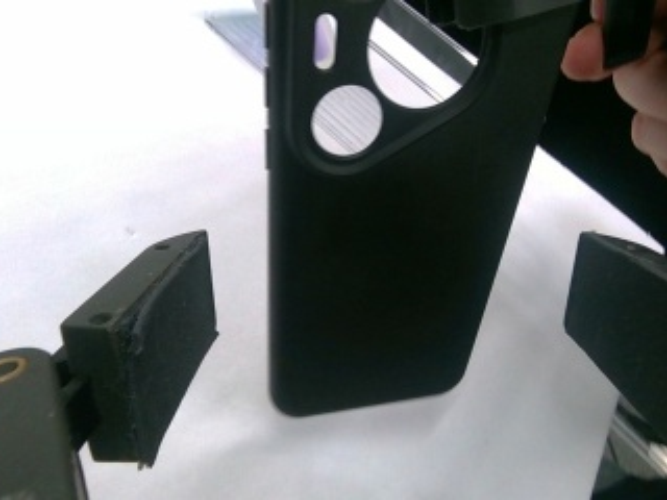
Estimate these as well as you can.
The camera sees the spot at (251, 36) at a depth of 14.7 inches.
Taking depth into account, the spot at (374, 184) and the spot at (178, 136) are 7.5 inches apart.
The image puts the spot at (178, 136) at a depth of 10.7 inches.
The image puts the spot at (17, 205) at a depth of 8.1 inches.
